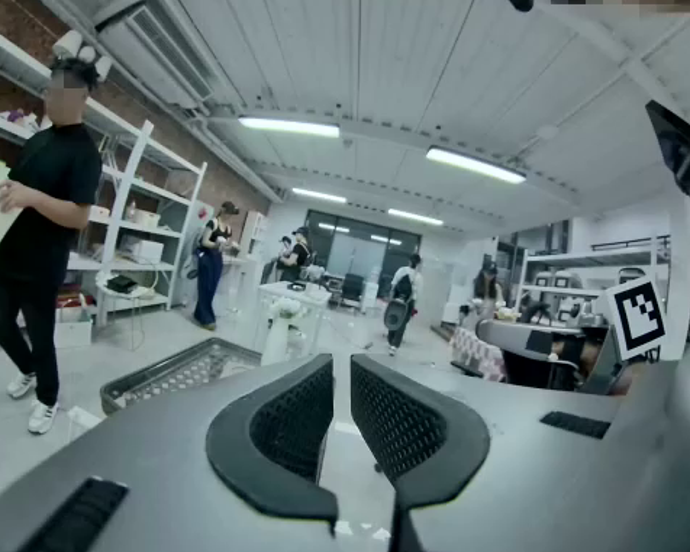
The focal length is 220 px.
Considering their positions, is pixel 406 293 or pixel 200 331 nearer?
pixel 200 331

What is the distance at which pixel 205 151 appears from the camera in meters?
2.913

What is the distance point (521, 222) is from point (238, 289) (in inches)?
243.59

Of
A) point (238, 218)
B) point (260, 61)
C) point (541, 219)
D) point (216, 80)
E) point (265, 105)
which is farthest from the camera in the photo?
point (238, 218)

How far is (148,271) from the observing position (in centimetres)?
223.6

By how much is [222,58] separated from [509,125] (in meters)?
3.064

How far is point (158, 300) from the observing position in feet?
7.098

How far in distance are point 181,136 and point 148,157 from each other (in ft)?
2.326

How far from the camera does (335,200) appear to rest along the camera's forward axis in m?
4.806

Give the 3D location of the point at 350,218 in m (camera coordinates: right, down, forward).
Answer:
(0.126, -1.377, 5.084)

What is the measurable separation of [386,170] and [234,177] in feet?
10.048

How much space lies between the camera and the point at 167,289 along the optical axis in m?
2.368

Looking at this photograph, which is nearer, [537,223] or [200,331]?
[200,331]

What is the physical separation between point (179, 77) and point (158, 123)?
2.928 feet

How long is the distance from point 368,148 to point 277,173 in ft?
7.418

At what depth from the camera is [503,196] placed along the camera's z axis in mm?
3106

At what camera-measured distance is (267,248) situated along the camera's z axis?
522.1 cm

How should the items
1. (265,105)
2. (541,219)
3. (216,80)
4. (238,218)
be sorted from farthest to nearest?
(238,218)
(541,219)
(265,105)
(216,80)

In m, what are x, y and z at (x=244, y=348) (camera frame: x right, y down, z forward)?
(-0.472, 0.353, 0.977)

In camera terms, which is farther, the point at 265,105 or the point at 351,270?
the point at 351,270

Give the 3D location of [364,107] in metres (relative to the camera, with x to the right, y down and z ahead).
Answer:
(0.231, -1.858, 2.017)

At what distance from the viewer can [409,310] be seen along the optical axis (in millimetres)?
3438

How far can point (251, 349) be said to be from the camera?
0.988 metres
